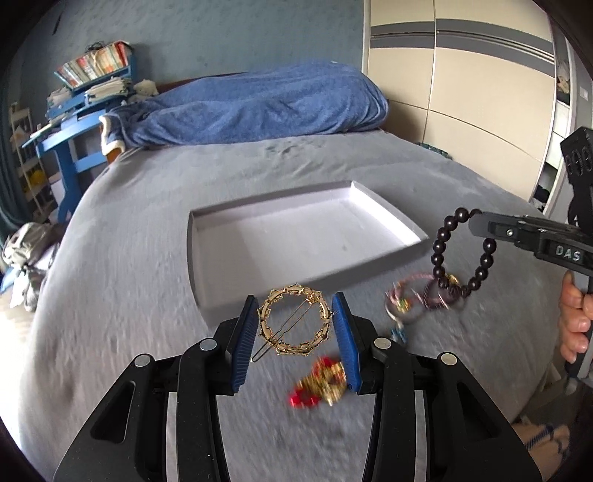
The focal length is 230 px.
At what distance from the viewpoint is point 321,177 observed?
1.712 ft

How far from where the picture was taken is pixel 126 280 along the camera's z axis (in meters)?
0.246

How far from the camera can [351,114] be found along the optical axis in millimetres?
918

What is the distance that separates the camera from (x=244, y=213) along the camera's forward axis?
0.355m

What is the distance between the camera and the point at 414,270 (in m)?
0.276

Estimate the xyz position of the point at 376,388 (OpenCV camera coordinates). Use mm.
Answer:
(27, 49, 63)

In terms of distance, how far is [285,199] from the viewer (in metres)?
0.373

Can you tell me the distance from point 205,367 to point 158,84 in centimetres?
185.8

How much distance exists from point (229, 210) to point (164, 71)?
1636 mm

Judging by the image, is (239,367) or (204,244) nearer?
(239,367)

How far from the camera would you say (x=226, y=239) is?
0.320 m

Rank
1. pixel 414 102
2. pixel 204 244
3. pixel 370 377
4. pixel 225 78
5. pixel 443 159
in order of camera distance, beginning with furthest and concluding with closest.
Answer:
pixel 414 102
pixel 225 78
pixel 443 159
pixel 204 244
pixel 370 377

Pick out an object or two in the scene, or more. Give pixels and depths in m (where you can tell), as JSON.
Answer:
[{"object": "wardrobe", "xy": [463, 93], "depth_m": 0.883}, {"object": "shallow white tray", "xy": [208, 256], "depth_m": 0.290}, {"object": "round gold hair clip", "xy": [295, 347]}, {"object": "blue blanket", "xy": [259, 108], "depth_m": 0.870}]

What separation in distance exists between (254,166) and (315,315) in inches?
17.98

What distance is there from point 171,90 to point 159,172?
0.802m

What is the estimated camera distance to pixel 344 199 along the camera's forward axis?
414 mm

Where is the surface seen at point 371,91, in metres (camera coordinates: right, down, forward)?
(0.389, -0.790, 0.938)

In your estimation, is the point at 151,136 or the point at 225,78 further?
the point at 225,78
